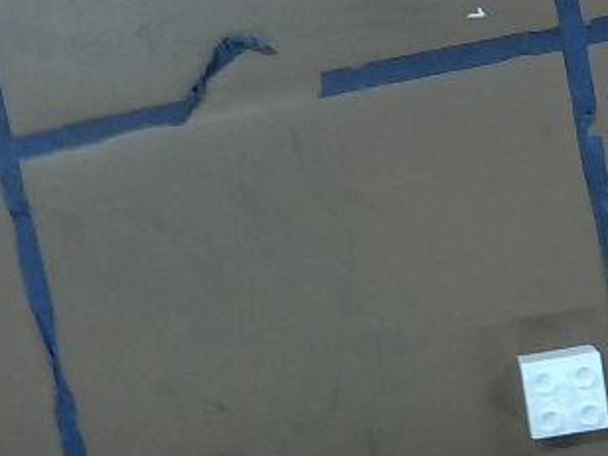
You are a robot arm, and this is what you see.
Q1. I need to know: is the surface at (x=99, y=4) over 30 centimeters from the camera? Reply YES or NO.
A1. YES

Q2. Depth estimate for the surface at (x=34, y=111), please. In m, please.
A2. 0.399 meters

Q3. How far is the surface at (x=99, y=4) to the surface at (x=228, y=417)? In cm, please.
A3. 17.9 centimeters

